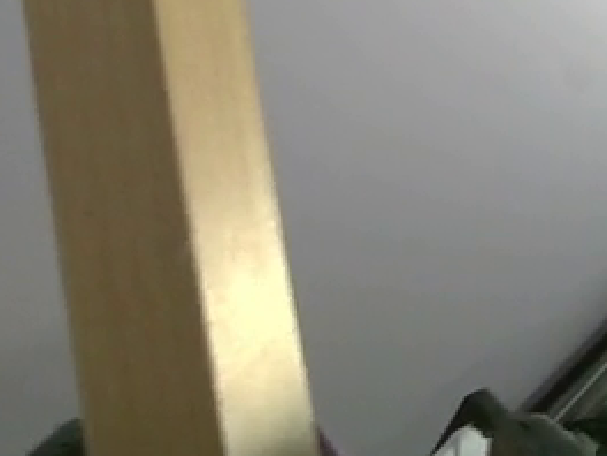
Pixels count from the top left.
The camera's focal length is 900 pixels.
Measured from the camera, the farther of pixel (56, 358) and pixel (182, 84) is pixel (56, 358).
Depth-wise, of pixel (93, 438) and pixel (532, 316), the nearer is pixel (93, 438).
The distance between the lens and pixel (152, 162) is 7.7cm.
